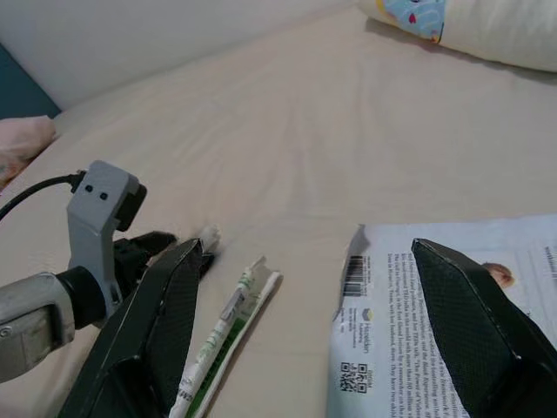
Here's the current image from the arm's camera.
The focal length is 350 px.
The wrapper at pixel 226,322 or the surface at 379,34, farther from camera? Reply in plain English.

The surface at 379,34 is the farther one.

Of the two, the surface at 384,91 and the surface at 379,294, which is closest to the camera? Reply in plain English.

The surface at 379,294 is closer to the camera.

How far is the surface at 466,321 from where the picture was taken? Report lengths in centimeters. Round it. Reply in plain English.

Maybe 8 cm.

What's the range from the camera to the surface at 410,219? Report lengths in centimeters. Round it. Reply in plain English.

Its depth is about 28 cm.

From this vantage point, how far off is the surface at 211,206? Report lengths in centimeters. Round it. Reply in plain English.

About 43 cm from the camera.

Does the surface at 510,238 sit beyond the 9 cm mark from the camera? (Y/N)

Y

